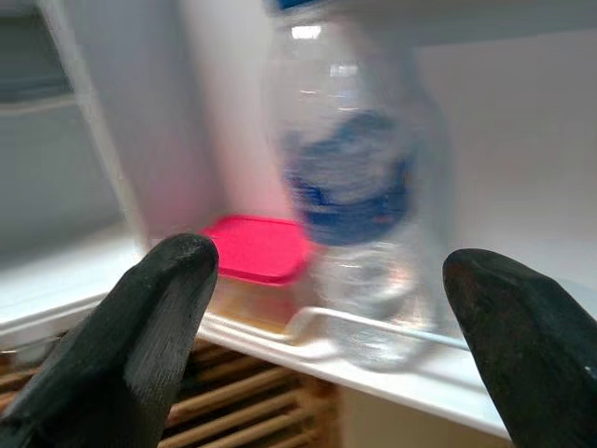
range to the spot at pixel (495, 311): 3.1 inches
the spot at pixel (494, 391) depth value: 3.1 inches
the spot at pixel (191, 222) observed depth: 11.6 inches
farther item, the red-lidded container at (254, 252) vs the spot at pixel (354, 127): the red-lidded container at (254, 252)
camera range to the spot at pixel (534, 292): 2.8 inches
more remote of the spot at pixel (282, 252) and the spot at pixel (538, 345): the spot at pixel (282, 252)
